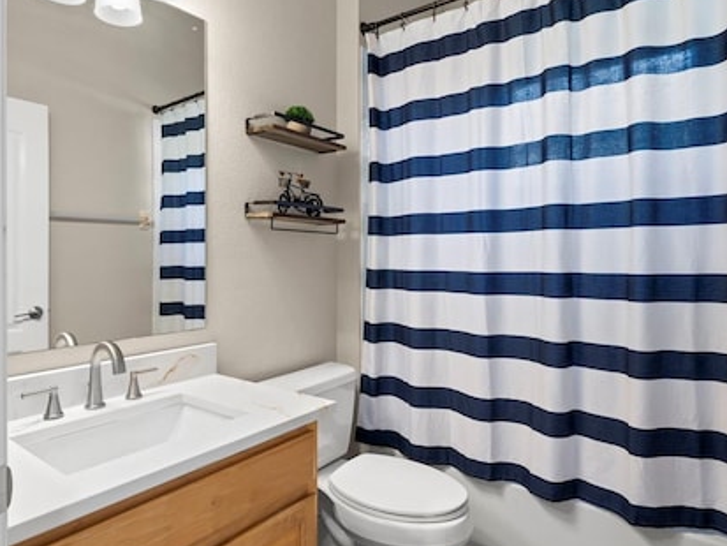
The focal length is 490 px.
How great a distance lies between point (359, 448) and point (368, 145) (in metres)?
1.33

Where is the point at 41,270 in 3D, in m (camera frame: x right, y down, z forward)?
(-0.84, -0.01, 1.27)

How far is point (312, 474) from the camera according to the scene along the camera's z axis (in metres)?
1.32

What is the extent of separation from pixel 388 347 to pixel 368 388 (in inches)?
7.8

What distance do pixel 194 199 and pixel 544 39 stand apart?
51.4 inches

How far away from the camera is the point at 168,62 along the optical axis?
59.8 inches

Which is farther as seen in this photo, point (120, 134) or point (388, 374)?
point (388, 374)

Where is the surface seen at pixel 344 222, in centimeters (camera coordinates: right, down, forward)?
(-8, -21, 207)

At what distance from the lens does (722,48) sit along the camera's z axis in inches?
54.0

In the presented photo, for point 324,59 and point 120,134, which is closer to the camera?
point 120,134

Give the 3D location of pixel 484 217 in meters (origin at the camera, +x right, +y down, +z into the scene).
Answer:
(0.45, -0.21, 1.81)

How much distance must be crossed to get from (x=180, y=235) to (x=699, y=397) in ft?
5.41

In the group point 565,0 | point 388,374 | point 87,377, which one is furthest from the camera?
point 388,374

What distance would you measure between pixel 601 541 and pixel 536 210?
1113mm

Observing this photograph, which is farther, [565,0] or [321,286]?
[321,286]

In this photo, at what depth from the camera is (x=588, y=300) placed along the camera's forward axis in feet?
5.28

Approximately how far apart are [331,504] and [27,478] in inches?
37.5

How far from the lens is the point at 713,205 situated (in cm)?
139

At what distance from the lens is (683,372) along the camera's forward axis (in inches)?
57.0

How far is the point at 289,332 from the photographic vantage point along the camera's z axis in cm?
196

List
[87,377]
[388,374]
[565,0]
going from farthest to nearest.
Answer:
[388,374] → [565,0] → [87,377]

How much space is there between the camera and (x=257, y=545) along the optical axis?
3.79ft

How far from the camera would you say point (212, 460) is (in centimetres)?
104
